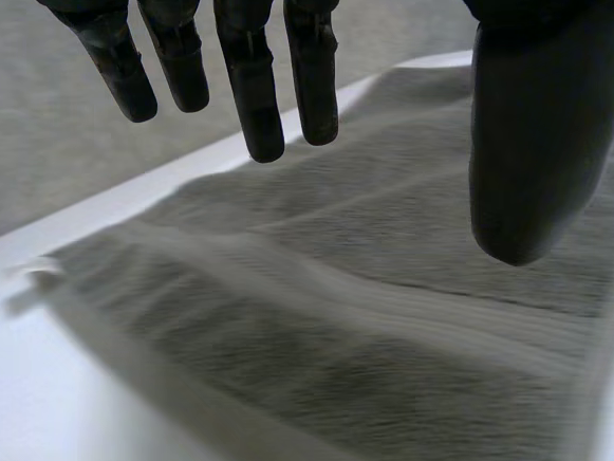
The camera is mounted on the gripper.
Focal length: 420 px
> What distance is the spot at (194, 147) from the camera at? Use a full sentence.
The range from the camera to the spot at (194, 147) is 0.680 m.
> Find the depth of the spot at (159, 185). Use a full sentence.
Relative to the camera, the spot at (159, 185) sits at a depth of 0.563 m.
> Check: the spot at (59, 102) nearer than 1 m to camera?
yes
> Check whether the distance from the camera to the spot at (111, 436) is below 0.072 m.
no
